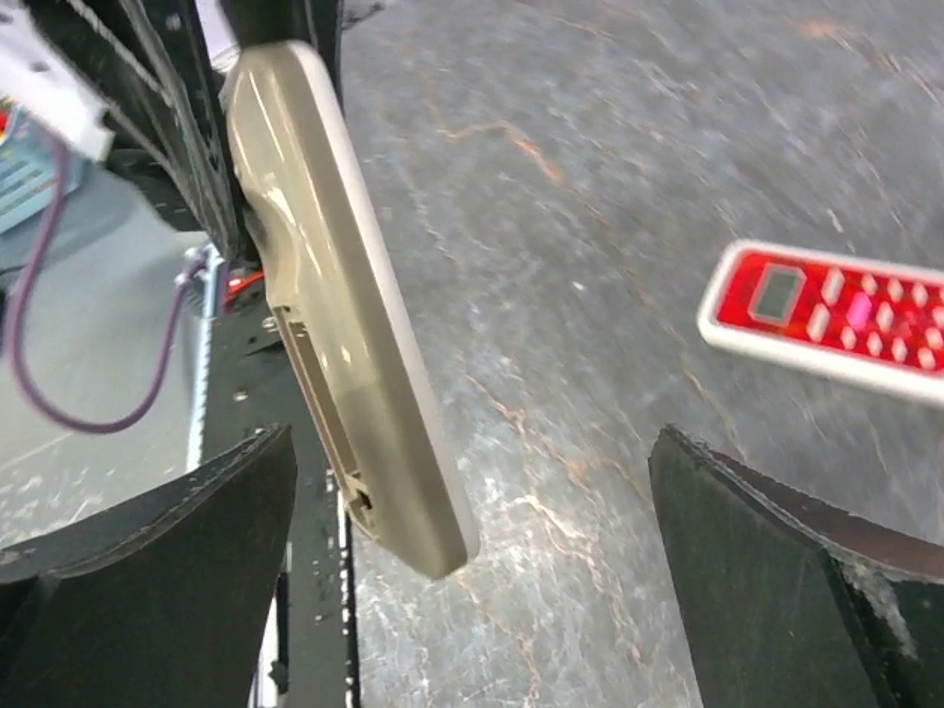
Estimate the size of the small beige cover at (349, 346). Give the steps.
Real size ≈ 12.4 cm
Edges: (252, 48), (425, 575)
Size in the image = √((425 - 252)² + (575 - 48)²) = 555 px
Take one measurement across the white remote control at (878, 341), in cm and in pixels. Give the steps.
Real size ≈ 5.6 cm
Edges: (867, 387), (898, 264)
Size in the image = √((898 - 867)² + (387 - 264)²) = 127 px
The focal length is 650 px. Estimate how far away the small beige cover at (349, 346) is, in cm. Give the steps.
Depth = focal length × real size / size in the image = 650 × 12.4 / 555 = 14.5 cm
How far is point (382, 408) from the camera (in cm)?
14.4
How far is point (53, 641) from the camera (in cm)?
6.4
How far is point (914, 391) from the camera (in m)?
0.26
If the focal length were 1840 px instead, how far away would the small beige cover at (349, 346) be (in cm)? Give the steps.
Depth = focal length × real size / size in the image = 1840 × 12.4 / 555 = 41.1 cm
